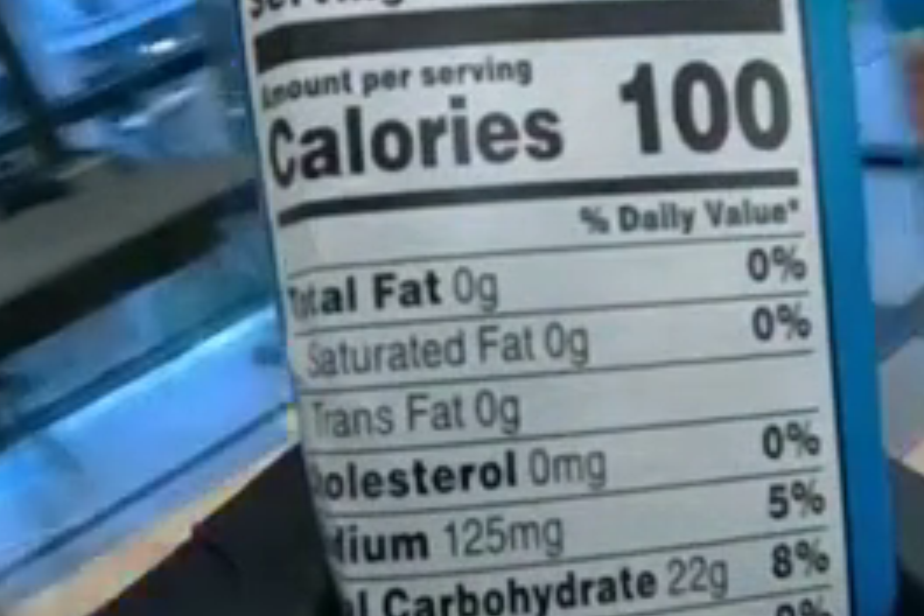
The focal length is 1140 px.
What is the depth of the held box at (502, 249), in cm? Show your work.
Actual size ~ 3.6 cm
Edges: (279, 277), (855, 207)
Size in pixels = sqrt((855 - 279)**2 + (277 - 207)**2) = 580 px
Distance from the camera = focal length * actual size / size in pixels = 1140 * 3.6 / 580 = 7.1 cm
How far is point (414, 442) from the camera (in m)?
0.069
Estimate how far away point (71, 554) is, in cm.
268.6
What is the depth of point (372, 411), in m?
0.069
